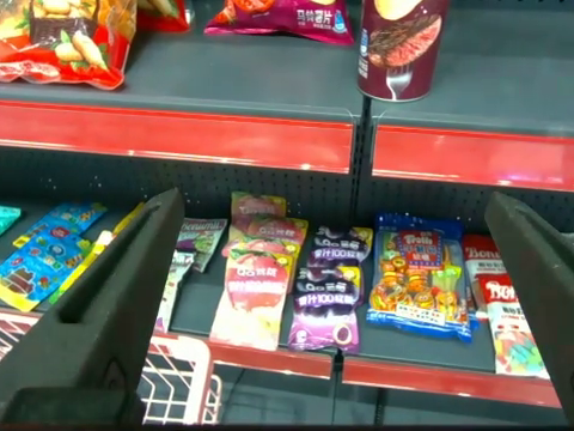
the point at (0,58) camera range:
0.37 meters
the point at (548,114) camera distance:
0.29 meters
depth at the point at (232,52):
0.42 meters
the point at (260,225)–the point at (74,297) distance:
0.68 meters
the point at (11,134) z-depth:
0.37 meters
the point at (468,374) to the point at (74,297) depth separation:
0.48 meters
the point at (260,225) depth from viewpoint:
0.77 meters
